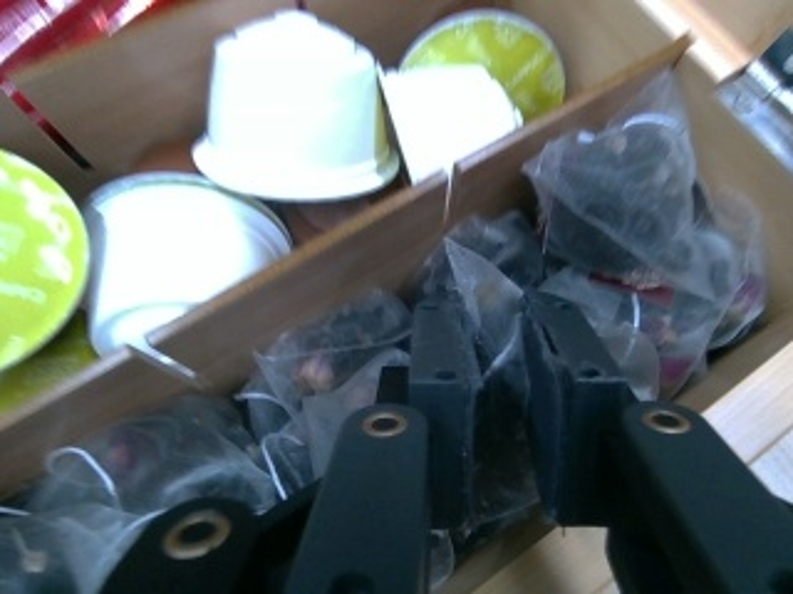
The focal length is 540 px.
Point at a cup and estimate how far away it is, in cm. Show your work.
Position in the image: (293, 144)
Edge pixels: (209, 105), (380, 105)
Size in the image = 380 - 209 = 171 px
Physical size: about 4.1 cm
Depth = focal length * physical size / size in the image = 540 * 4.1 / 171 = 12.9 cm
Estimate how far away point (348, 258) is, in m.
0.11
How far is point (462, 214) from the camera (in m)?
0.13
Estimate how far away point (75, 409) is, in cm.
9.9
